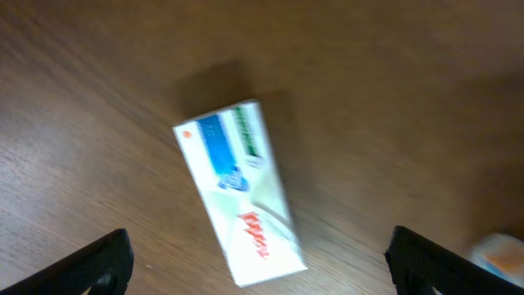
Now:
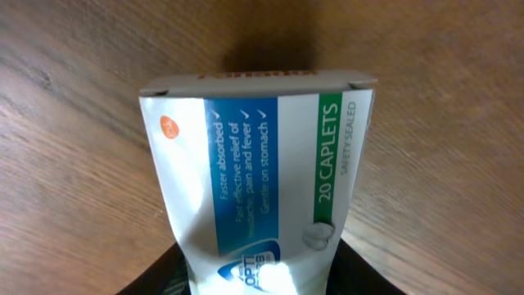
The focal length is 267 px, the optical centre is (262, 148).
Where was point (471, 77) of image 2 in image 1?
[350, 115]
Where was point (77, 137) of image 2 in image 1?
[147, 147]
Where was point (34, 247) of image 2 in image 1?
[111, 215]
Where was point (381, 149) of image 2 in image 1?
[309, 154]
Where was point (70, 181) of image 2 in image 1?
[139, 172]
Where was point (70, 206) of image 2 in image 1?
[137, 188]
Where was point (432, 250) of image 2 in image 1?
[354, 222]
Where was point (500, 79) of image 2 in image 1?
[366, 116]
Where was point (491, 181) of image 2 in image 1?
[378, 174]
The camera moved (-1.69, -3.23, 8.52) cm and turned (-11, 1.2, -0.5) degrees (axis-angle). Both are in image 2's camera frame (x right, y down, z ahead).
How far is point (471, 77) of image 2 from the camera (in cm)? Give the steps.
Match in image 1: (350, 115)
Lens distortion: small
Without the rotation = (350, 115) rotated by (11, -1.2, 0.5) degrees = (348, 62)
Parallax in x = 348 - 471 = -123 px
Pixels from centre = 348 - 262 = 86 px
Depth = (focal length · move right - pixels from centre · move ahead) / parallax = (267 · (-1.69) - 86 · 8.52) / (-123) = (-451.23 - 732.72) / (-123) = -1183.95 / (-123) = 9.6 cm
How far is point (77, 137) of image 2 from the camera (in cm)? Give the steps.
Match in image 1: (147, 147)
Lens distortion: small
Without the rotation = (147, 147) rotated by (11, -1.2, 0.5) degrees = (138, 94)
Parallax in x = 138 - 77 = 61 px
Pixels from centre = 138 - 262 = -124 px
Depth = (focal length · move right - pixels from centre · move ahead) / parallax = (267 · (-1.69) - (-124) · 8.52) / 61 = (-451.23 - (-1056.48)) / 61 = 605.25 / 61 = 9.9 cm
